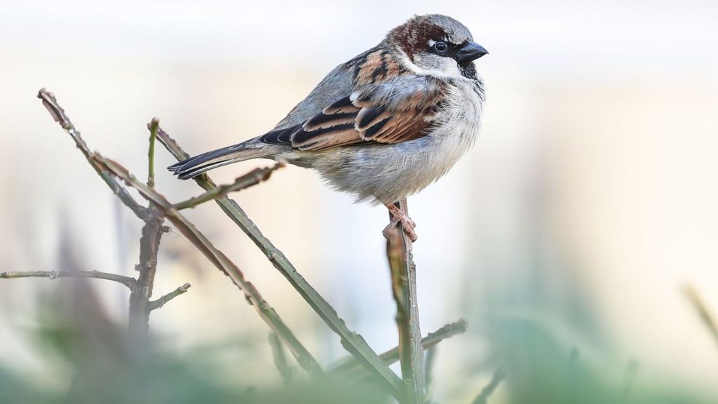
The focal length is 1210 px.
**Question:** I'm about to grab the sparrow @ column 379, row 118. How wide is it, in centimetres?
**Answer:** 7.7 centimetres.

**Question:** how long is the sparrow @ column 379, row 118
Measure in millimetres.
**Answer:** 135 millimetres.

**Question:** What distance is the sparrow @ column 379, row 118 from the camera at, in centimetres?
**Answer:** 48.7 centimetres.

